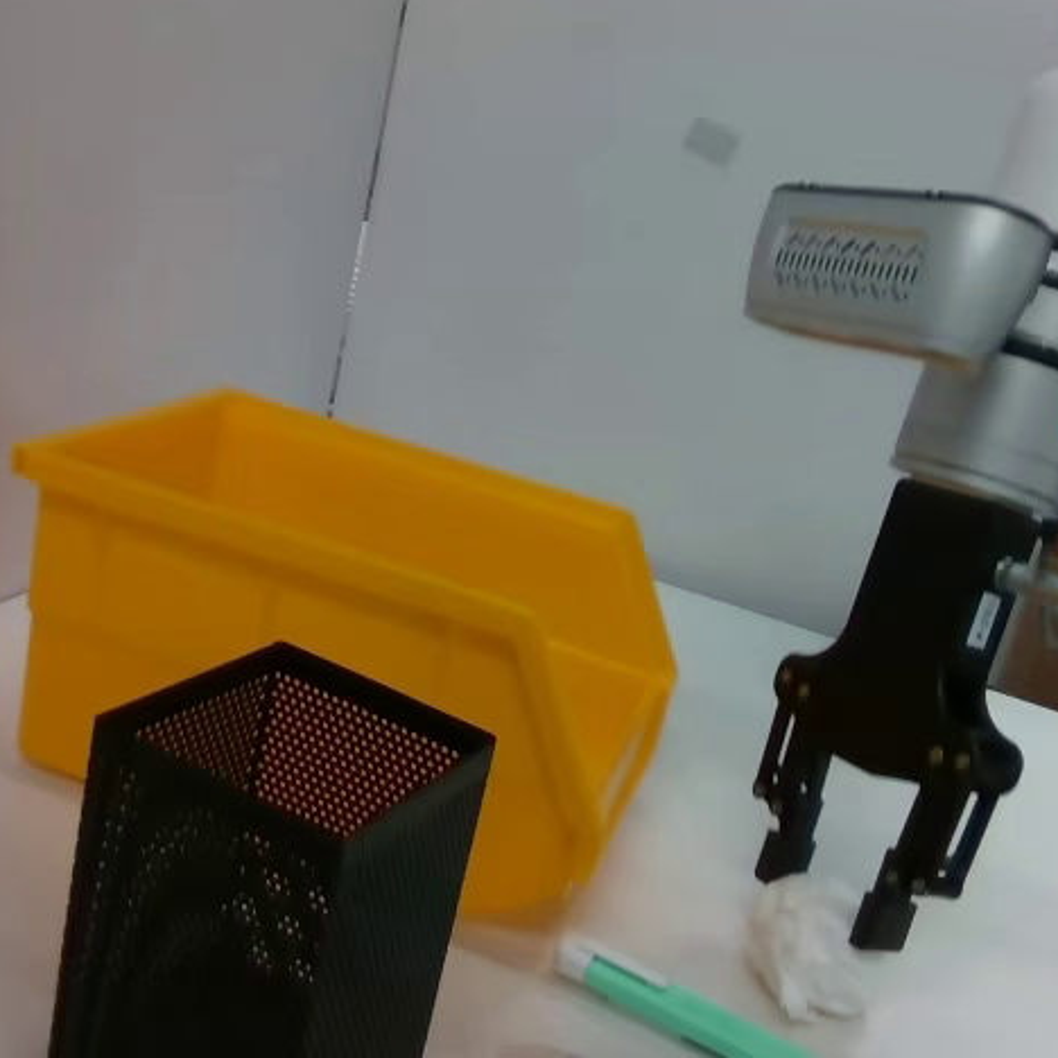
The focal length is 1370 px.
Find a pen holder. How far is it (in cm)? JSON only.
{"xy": [279, 821], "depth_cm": 29.7}
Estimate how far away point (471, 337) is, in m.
0.87
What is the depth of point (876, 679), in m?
0.46
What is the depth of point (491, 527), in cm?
54.1
